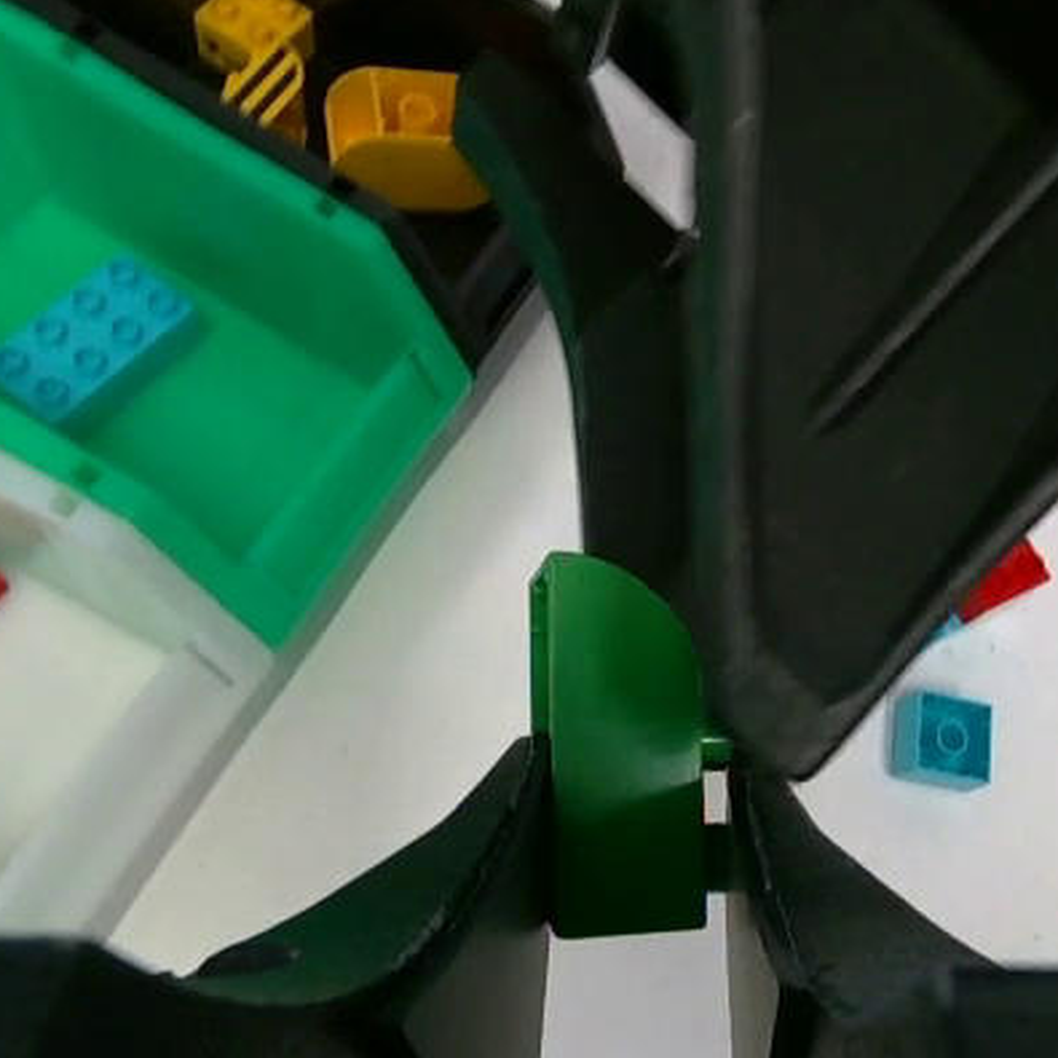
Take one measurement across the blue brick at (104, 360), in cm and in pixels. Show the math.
Actual size ≈ 3.6 cm
Opposite edges: (59, 301), (129, 393)
Apparent size = √((129 − 59)² + (393 − 301)²) = 116 px
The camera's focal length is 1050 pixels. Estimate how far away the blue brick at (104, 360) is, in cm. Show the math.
Distance from the camera = focal length × actual size ÷ apparent size = 1050 × 3.6 ÷ 116 = 32.6 cm
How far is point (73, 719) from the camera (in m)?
0.329
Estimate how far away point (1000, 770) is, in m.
0.420
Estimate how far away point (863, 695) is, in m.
0.105
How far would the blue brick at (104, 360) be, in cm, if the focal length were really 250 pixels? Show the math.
Distance from the camera = focal length × actual size ÷ apparent size = 250 × 3.6 ÷ 116 = 7.8 cm
